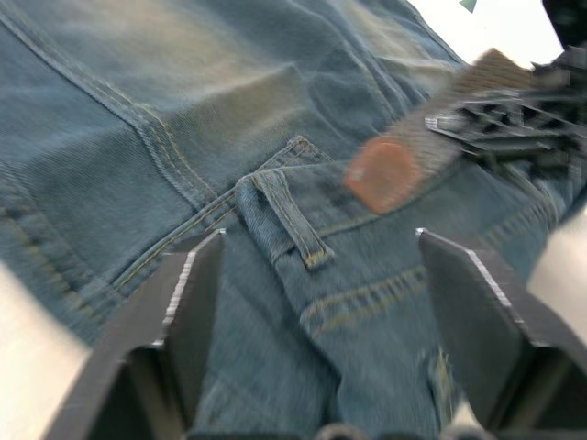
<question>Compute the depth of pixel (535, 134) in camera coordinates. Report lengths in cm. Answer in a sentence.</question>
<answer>Measured from the camera, pixel (535, 134) is 17.1 centimeters away.</answer>
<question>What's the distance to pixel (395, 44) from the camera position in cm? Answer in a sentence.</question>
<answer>Pixel (395, 44) appears at a camera distance of 37.9 centimeters.</answer>
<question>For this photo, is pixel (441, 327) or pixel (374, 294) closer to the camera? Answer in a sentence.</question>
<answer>In the comparison between pixel (441, 327) and pixel (374, 294), the closer to the camera is pixel (441, 327).</answer>
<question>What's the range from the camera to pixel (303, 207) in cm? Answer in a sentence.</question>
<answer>Pixel (303, 207) lies at roughly 17.5 centimeters from the camera.</answer>
